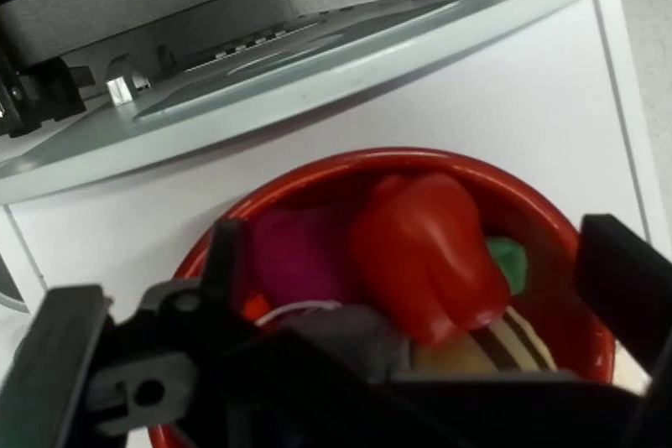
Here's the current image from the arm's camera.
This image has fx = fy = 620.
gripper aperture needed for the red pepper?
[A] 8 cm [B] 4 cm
[B] 4 cm
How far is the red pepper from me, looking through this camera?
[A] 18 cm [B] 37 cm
[A] 18 cm
